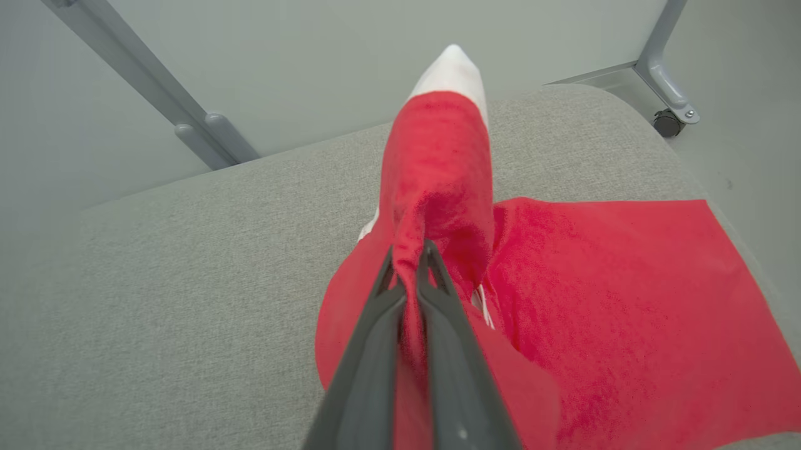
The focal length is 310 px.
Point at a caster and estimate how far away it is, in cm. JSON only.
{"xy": [666, 122], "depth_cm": 66.8}
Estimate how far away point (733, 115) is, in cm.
69.5
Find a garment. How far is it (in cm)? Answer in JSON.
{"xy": [595, 281], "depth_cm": 19.2}
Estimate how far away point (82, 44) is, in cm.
43.8
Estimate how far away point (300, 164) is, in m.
0.33
